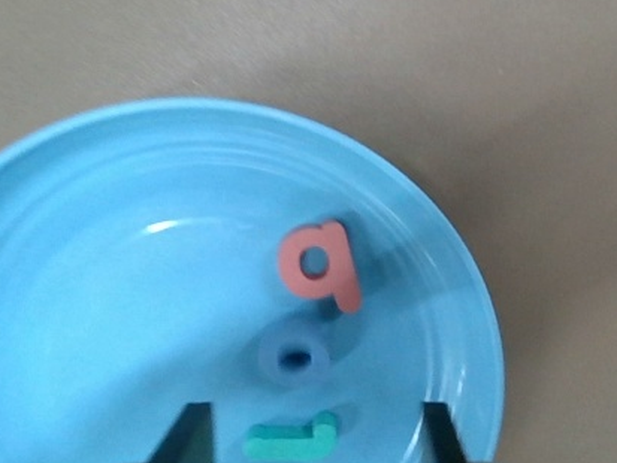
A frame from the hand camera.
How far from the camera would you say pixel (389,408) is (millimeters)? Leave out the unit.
211

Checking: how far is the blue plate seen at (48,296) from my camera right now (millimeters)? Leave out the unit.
201

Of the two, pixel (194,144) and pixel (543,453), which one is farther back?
pixel (543,453)

